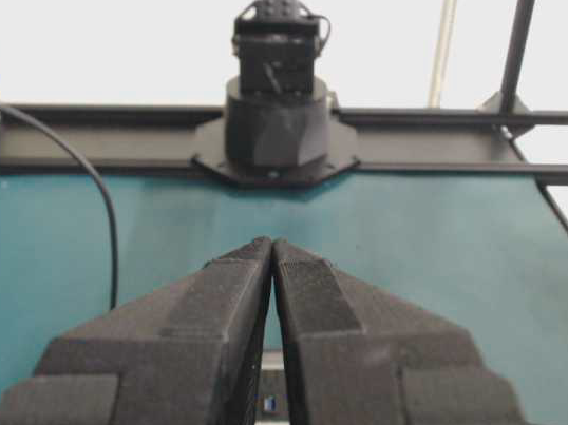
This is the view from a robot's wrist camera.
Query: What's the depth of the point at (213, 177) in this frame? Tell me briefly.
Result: 76.7 cm from the camera.
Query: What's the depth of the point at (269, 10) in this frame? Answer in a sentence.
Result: The depth is 66.2 cm.
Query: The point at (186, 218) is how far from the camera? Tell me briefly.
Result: About 70.3 cm.
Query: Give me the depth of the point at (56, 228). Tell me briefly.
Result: Maybe 68.2 cm.
